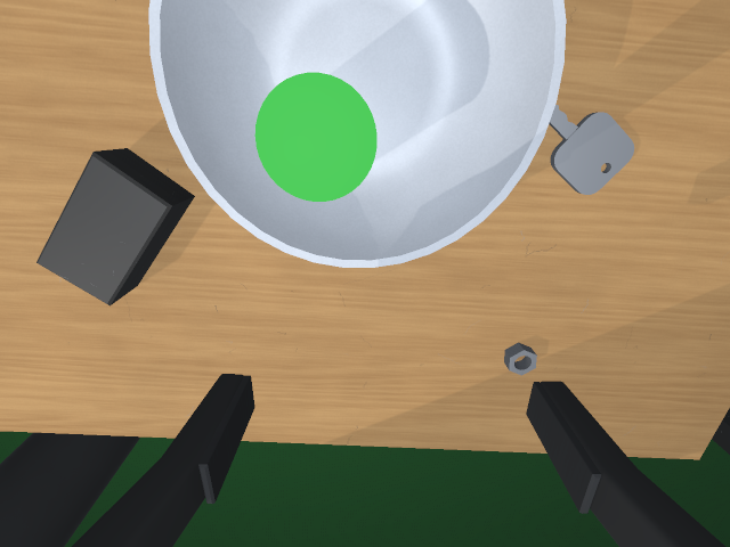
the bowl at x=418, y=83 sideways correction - right 0.011 m
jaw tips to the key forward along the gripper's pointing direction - 0.068 m
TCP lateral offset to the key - right 0.079 m
